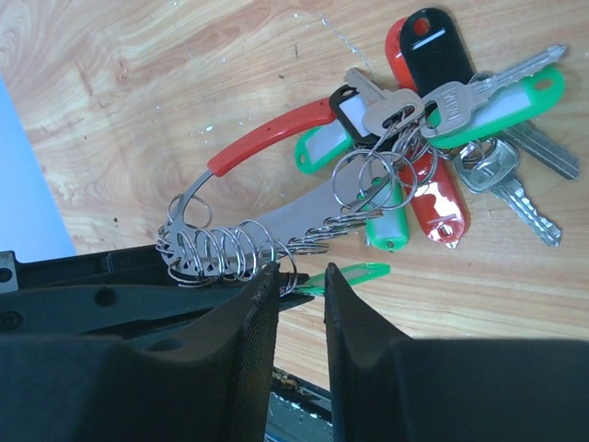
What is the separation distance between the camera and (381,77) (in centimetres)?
18.0

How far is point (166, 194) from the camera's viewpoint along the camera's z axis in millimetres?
381

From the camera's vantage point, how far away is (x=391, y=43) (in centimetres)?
16.8

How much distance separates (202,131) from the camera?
299 mm

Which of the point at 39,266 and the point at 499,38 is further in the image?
the point at 39,266

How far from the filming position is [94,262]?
20.0cm

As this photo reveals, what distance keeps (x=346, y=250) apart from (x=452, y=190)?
84 mm

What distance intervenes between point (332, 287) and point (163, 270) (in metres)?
0.117

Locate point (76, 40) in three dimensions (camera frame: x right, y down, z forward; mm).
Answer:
(-212, -176, 395)

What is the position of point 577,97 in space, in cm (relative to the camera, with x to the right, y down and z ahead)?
(9.8, -4.3, 13.0)

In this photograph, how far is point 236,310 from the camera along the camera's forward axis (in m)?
0.097

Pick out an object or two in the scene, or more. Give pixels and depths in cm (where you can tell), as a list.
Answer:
- keys [492, 170]: 15.3 cm
- green tag [350, 274]
- worktop [143, 101]: 34.7 cm
- keyring [290, 216]

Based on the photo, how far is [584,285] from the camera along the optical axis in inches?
5.90

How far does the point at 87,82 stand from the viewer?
41.4 centimetres

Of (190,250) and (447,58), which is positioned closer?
(447,58)

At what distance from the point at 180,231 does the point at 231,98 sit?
111 millimetres

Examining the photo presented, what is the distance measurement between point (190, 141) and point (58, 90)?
275mm

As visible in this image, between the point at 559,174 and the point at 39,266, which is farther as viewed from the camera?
the point at 39,266
